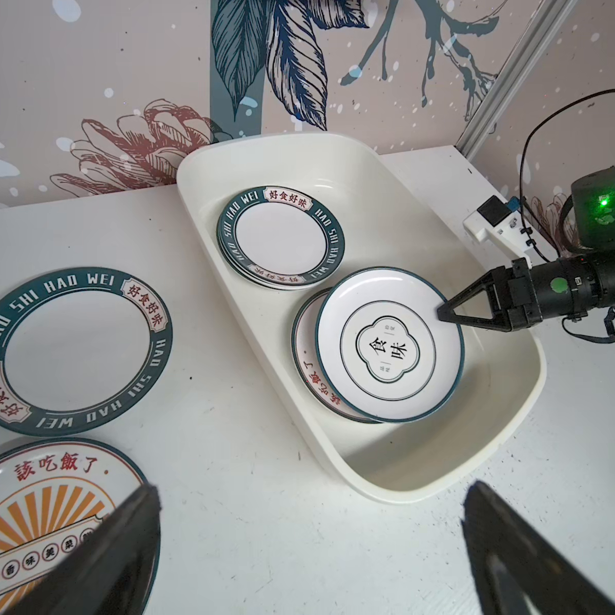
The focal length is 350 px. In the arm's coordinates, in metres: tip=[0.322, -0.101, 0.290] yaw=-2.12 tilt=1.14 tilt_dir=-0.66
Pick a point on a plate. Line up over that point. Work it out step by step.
Plate: at (389, 353)
Spot straight below the gripper: (234, 560)
Gap right in the picture ~ 0.170 m
Gap up in the picture ~ 0.204 m
Picture right, in the arm's axes = (cos(yaw), sin(yaw)) = (cos(-2.12), sin(-2.12)) = (-0.522, -0.853)
Picture up, in the arm's axes = (-sin(yaw), cos(yaw)) = (0.853, -0.522)
Move = gap right * picture right + gap up * picture up = 0.170 * (-0.522, -0.853) + 0.204 * (0.853, -0.522) = (0.085, -0.251) m
Goal = tip + move = (0.322, -0.101) + (0.085, -0.251) = (0.407, -0.352) m
Length of the move = sqrt(0.085**2 + (-0.251)**2) = 0.265 m
Lined up before moving (within 0.02 m)? 0.265 >= 0.02, so no
